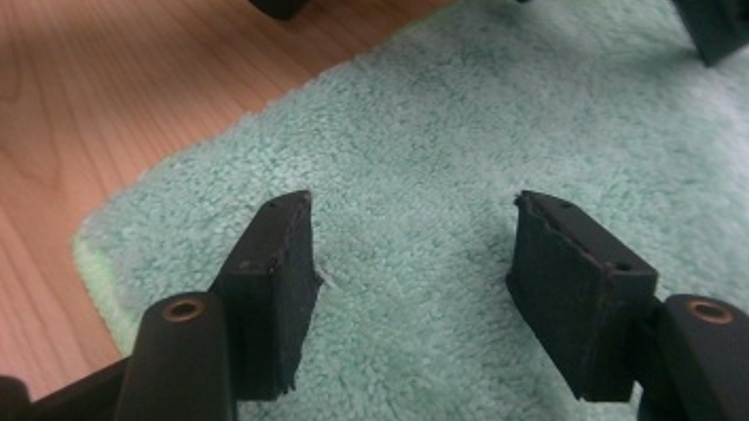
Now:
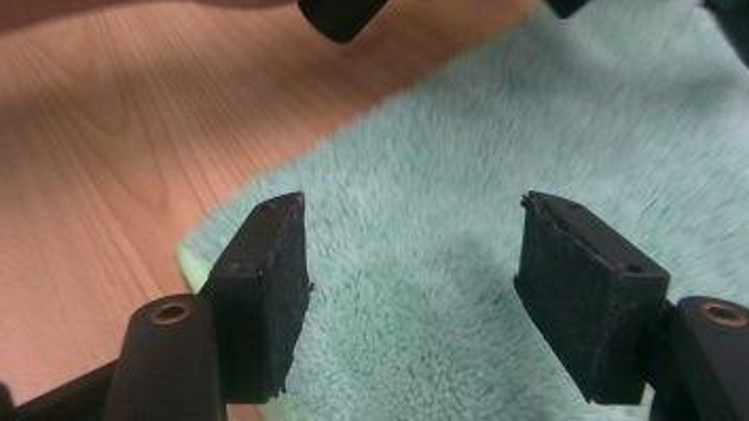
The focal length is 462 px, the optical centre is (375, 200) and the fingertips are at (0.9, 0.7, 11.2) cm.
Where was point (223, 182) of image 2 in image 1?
[131, 161]
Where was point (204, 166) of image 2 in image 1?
[109, 141]
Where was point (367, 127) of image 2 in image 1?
[299, 101]
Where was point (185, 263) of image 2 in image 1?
[78, 254]
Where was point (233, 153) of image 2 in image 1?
[146, 127]
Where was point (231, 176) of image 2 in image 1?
[141, 154]
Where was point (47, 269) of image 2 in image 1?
out of view
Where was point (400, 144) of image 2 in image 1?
[338, 120]
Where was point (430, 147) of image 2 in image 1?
[372, 123]
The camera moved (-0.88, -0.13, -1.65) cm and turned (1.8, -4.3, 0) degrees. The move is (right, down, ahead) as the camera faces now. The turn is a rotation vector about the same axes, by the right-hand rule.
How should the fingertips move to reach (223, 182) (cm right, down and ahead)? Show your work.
In image 1: (131, 161)
Lens distortion: small
Without the rotation = (131, 161) rotated by (-1.8, 4.3, 0) degrees = (174, 177)
Parallax in x = 174 - 223 = -49 px
Pixels from centre = 174 - 375 = -201 px
Depth = (focal length * move right - pixels from centre * move ahead) / parallax = (462 * (-0.88) - (-201) * (-1.65)) / (-49) = (-406.56 - 331.65) / (-49) = -738.21 / (-49) = 15.1 cm
Right of the camera = (x - centre x) * depth / focal length = (223 - 375) * 15.1 / 462 = -5.0 cm
Down from the camera = (y - centre y) * depth / focal length = (182 - 200) * 15.1 / 462 = -0.6 cm
From the fingertips = (right, down, depth) - fingertips = (-5.0, -0.6, 15.1) - (0.9, 0.7, 11.2) = (-5.9, -1.3, 3.9) cm
If I closed now, would that point be between the fingertips? no
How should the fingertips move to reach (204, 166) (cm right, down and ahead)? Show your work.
In image 1: (109, 141)
Lens distortion: small
Without the rotation = (109, 141) rotated by (-1.8, 4.3, 0) degrees = (154, 158)
Parallax in x = 154 - 204 = -50 px
Pixels from centre = 154 - 375 = -221 px
Depth = (focal length * move right - pixels from centre * move ahead) / parallax = (462 * (-0.88) - (-221) * (-1.65)) / (-50) = (-406.56 - 364.65) / (-50) = -771.21 / (-50) = 15.4 cm
Right of the camera = (x - centre x) * depth / focal length = (204 - 375) * 15.4 / 462 = -5.7 cm
Down from the camera = (y - centre y) * depth / focal length = (166 - 200) * 15.4 / 462 = -1.1 cm
From the fingertips = (right, down, depth) - fingertips = (-5.7, -1.1, 15.4) - (0.9, 0.7, 11.2) = (-6.6, -1.8, 4.2) cm
If I closed now, would that point be between the fingertips? no
